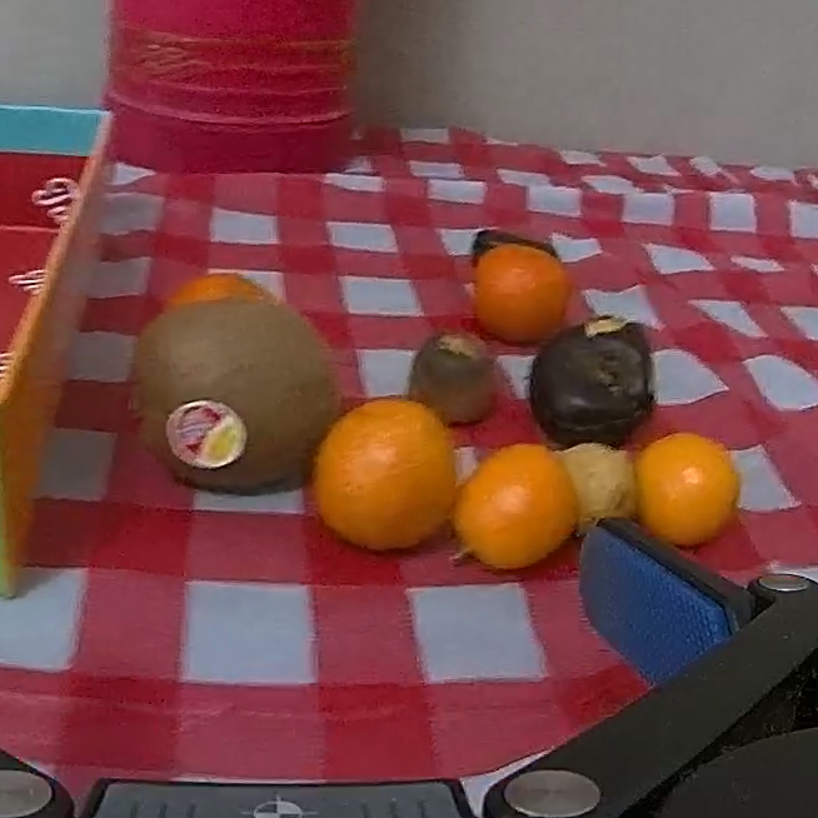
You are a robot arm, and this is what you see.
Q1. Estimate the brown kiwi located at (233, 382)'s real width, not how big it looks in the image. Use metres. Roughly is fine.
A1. 0.06 metres.

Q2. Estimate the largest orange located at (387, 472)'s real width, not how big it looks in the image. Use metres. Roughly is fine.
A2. 0.04 metres.

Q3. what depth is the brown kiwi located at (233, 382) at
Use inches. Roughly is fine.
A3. 10 inches.

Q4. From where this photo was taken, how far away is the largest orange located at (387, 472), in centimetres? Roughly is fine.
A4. 23 centimetres.

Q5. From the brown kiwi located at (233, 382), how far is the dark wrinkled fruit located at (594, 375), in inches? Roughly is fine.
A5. 5 inches.

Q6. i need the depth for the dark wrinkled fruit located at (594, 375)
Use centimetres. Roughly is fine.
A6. 30 centimetres.

